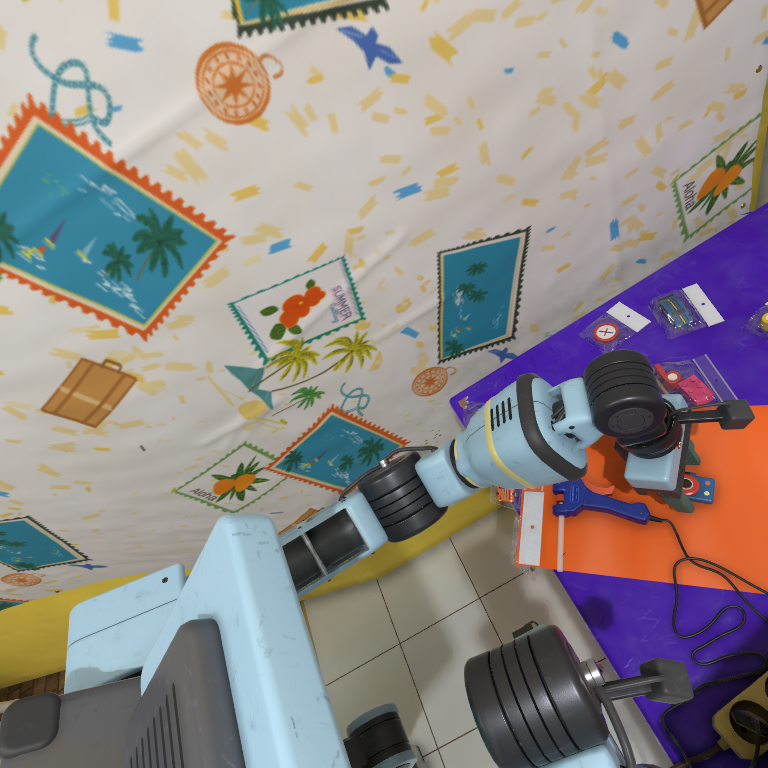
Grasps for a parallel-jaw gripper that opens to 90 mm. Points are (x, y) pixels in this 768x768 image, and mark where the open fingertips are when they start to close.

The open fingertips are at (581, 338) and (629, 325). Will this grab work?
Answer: Yes

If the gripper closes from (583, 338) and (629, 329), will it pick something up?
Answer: Yes

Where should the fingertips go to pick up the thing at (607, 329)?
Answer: [[586, 337], [626, 330]]

